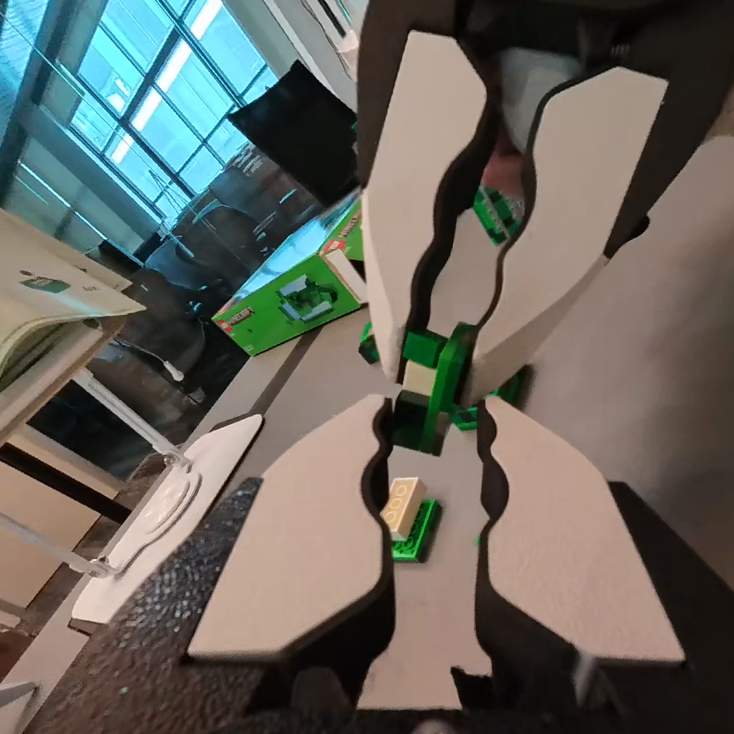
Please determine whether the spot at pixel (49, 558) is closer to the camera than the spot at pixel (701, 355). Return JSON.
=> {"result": false}
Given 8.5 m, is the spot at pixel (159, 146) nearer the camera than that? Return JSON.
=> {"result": true}
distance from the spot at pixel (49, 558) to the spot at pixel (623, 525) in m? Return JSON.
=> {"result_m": 4.04}
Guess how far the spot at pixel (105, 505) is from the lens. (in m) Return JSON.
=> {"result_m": 1.45}
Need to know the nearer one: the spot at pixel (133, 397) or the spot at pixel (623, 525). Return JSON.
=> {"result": "spot at pixel (623, 525)"}
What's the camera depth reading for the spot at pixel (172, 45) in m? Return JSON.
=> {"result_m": 4.95}
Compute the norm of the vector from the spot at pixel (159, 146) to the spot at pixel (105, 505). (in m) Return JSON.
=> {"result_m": 5.30}
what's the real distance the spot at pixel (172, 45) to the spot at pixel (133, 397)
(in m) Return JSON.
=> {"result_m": 3.31}
